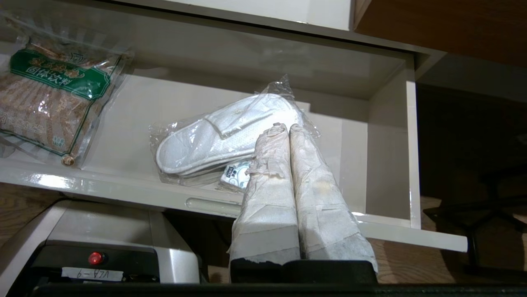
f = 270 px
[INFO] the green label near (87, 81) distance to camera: 50.3 cm.
